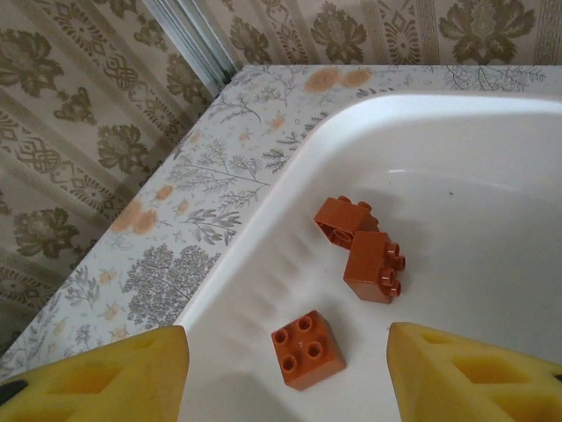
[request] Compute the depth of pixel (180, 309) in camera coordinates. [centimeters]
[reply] Approx. 27.8 cm.
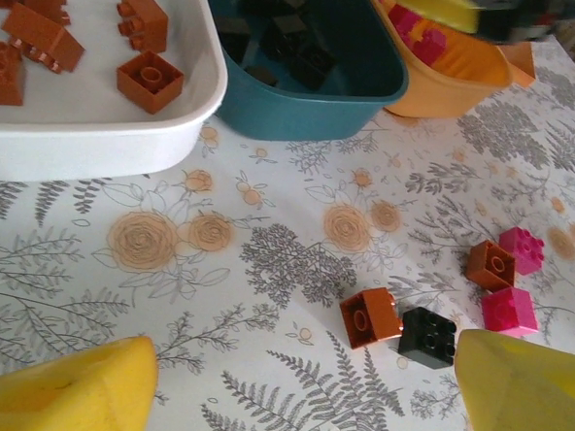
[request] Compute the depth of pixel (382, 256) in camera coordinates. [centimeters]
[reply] Approx. 29.3 cm.
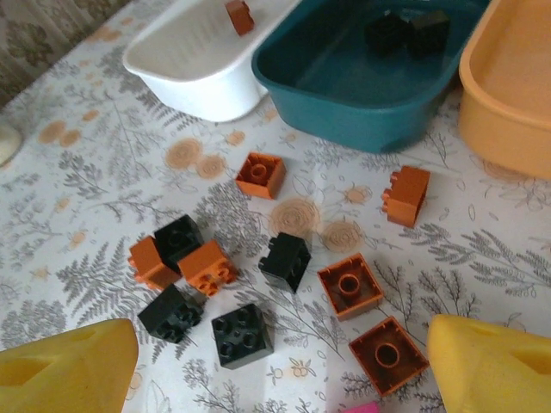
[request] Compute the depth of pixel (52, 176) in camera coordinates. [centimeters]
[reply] Approx. 38.1 cm.
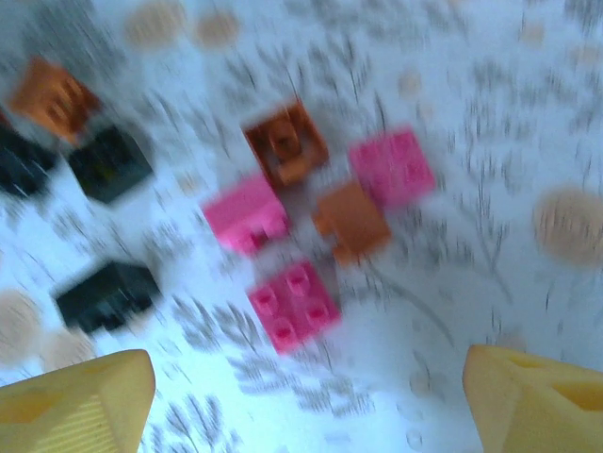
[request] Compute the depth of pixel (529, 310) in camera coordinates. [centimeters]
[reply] Approx. 16.4 cm.
